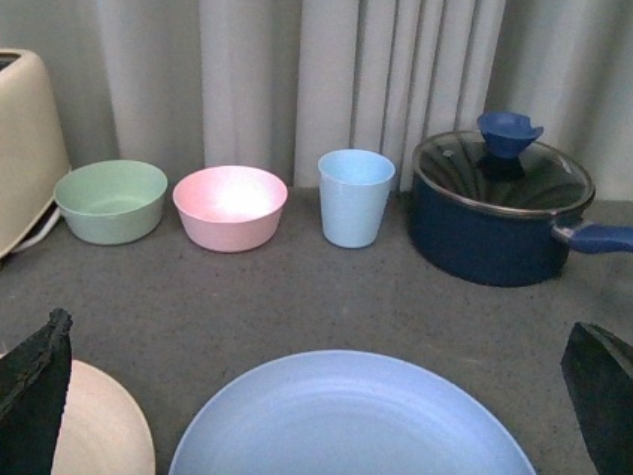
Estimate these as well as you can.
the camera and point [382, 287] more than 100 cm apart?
No.

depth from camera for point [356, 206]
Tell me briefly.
Depth: 56.5 cm.

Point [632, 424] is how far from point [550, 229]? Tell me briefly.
About 46.6 cm.

